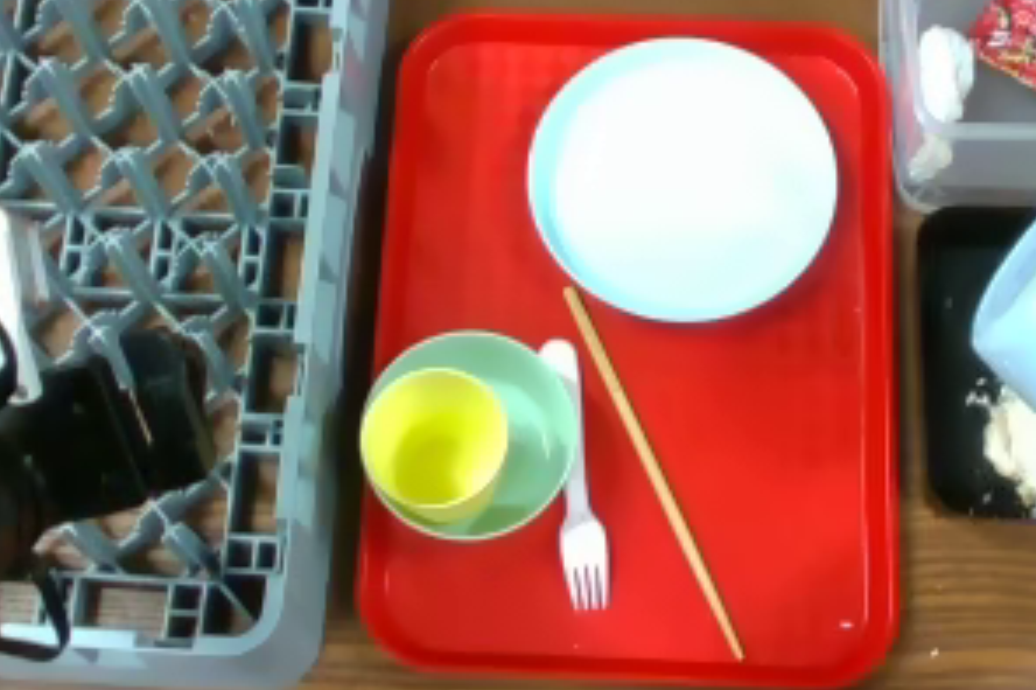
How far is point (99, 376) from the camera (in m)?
0.634
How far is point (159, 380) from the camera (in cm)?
66.1
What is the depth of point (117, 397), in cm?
64.1
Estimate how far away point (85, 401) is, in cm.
63.8
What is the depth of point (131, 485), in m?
0.648
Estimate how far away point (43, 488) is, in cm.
61.5
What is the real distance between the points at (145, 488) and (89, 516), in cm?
2.8
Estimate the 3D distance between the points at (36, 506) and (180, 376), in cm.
8.3
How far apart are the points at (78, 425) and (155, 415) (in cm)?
3.2
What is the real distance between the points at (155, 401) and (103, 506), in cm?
4.8
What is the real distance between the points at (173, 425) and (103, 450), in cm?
3.1
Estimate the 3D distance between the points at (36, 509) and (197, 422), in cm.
8.0
